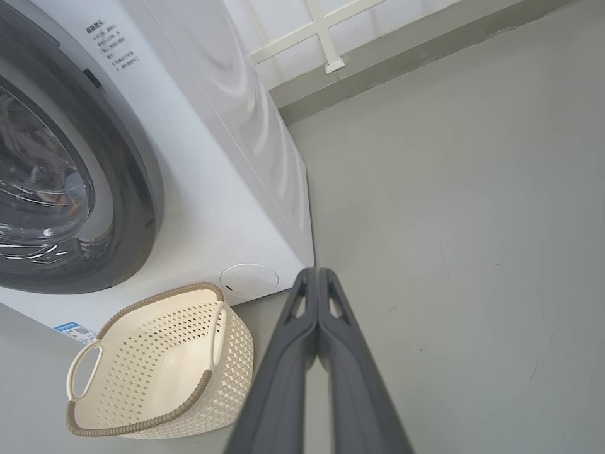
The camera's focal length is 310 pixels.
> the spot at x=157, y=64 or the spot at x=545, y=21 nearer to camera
the spot at x=157, y=64
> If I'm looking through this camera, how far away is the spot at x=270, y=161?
55 cm
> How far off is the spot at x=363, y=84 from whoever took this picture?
101 cm
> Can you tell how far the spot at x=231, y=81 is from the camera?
49 cm
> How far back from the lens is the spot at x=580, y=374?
33 cm
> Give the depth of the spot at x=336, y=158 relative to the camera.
84 cm
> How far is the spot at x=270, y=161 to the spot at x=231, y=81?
14 cm
